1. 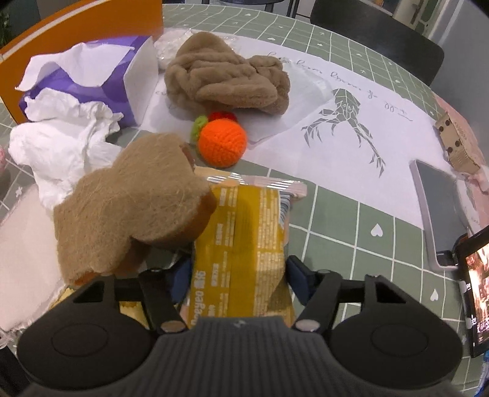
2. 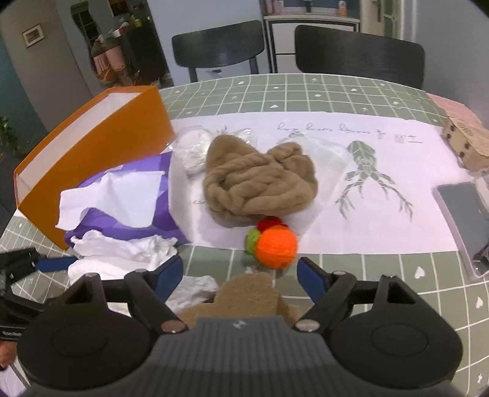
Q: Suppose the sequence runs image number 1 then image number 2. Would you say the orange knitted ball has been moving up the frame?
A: no
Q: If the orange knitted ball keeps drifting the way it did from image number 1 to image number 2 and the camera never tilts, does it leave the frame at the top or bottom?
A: bottom
